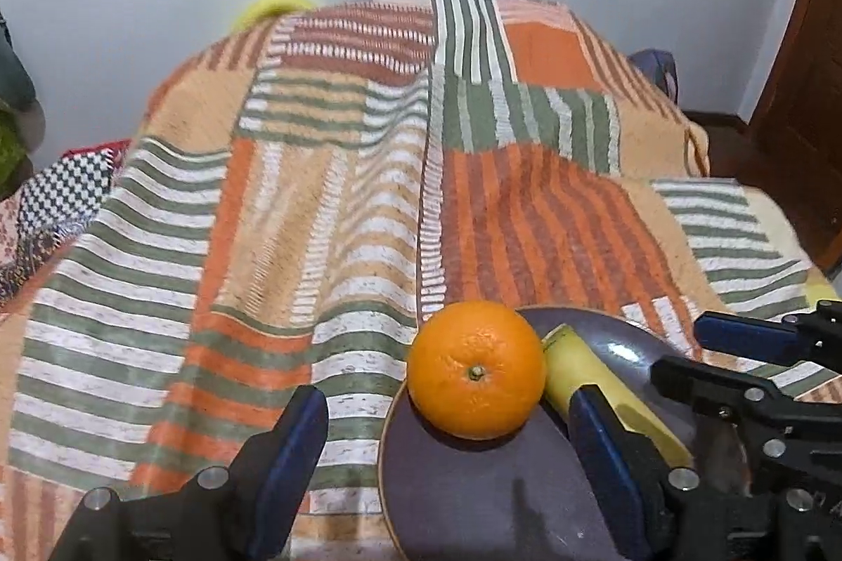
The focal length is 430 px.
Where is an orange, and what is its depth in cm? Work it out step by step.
Position in the image: (474, 365)
Opposite edges: (407, 370), (545, 370)
Apparent size = 545 − 407 = 138 px
Actual size ≈ 6.6 cm
Depth = focal length × actual size / apparent size = 430 × 6.6 / 138 = 20.6 cm
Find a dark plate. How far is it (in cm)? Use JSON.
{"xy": [502, 529], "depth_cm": 18.0}
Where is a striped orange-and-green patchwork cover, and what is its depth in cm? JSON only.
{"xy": [341, 171], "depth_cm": 35.7}
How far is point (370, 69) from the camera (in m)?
0.422
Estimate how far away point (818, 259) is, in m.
1.364
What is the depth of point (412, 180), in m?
0.321
